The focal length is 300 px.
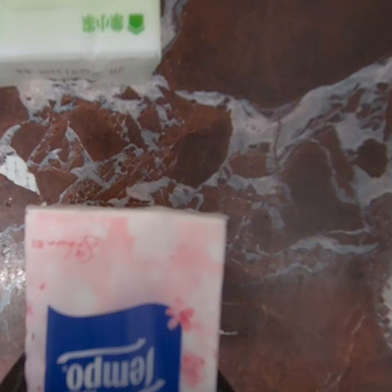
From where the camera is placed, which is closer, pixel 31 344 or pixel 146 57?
pixel 31 344

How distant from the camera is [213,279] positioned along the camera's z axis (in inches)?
2.80

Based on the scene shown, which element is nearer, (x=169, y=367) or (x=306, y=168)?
(x=169, y=367)

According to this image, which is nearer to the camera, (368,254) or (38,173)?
(38,173)

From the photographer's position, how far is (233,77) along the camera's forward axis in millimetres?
118

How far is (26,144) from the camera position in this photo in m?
0.099

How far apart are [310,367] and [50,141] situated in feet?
0.470

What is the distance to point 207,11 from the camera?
0.111 metres

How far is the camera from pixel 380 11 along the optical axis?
13.0 cm

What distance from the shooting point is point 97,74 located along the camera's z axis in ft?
0.295

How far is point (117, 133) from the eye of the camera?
0.356ft

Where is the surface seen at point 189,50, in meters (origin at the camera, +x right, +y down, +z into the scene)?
(-0.003, -0.049, 0.111)

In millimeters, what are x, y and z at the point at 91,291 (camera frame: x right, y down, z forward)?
(-23, 20, 63)

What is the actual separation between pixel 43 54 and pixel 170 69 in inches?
1.96

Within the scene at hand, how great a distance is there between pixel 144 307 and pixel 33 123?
2.91 inches

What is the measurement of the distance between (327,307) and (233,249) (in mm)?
49

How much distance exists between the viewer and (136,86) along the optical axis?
10.7 centimetres
